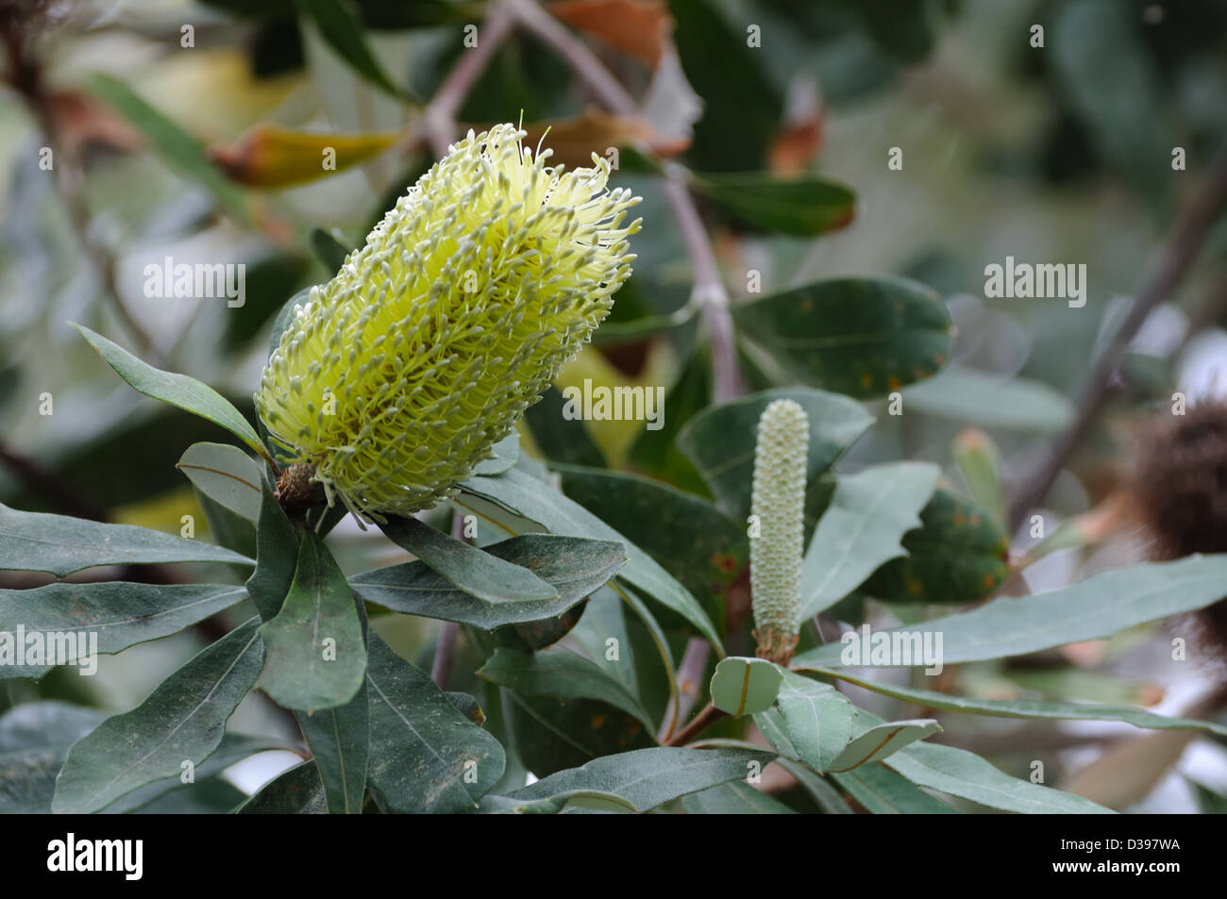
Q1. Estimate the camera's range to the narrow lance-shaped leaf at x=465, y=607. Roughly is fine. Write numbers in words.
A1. sixteen inches

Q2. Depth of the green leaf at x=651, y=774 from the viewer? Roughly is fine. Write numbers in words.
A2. sixteen inches

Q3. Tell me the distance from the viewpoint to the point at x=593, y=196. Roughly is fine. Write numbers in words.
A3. sixteen inches

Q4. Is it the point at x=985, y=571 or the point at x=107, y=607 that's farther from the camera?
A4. the point at x=985, y=571

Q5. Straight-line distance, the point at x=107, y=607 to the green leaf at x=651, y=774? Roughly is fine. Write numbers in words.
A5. six inches

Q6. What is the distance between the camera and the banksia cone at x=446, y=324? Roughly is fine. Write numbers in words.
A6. fifteen inches

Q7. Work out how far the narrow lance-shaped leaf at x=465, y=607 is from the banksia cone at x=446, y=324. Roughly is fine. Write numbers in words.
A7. three inches

